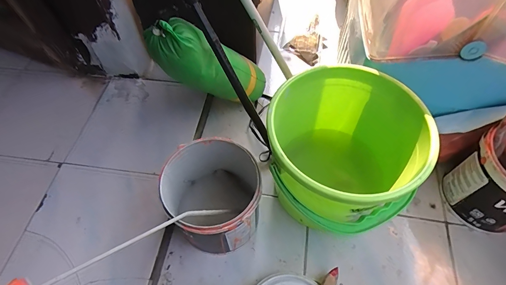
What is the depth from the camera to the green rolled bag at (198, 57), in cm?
68.7
